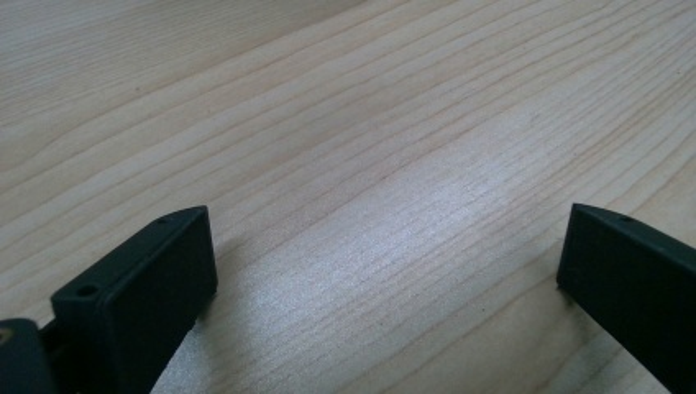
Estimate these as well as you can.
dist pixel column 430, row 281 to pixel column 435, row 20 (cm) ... 10.3
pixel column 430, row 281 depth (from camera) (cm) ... 9.0
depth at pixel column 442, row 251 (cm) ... 9.4
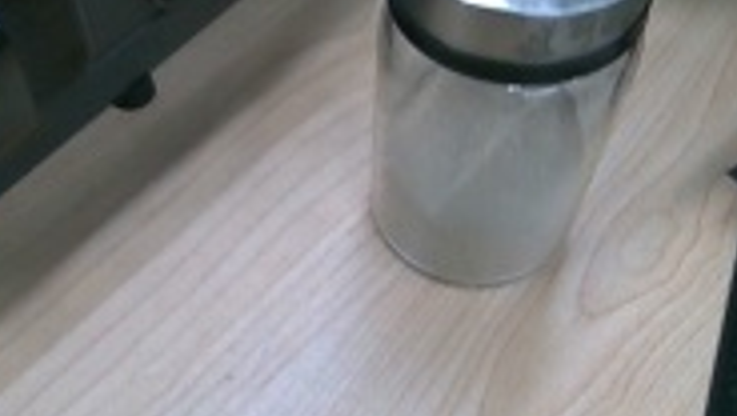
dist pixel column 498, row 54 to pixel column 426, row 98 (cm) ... 2.2
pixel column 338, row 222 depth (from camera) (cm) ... 25.7
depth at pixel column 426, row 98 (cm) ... 19.7
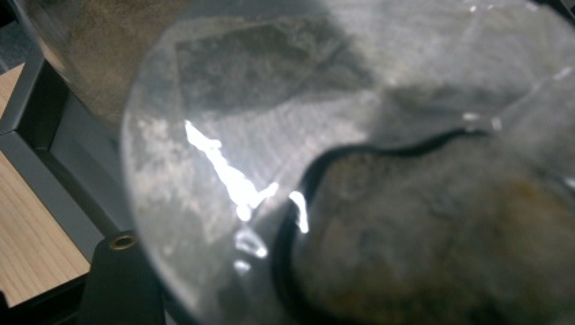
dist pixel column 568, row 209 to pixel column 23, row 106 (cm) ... 24.6
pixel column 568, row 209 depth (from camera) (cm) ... 12.1
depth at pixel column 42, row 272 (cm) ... 23.0
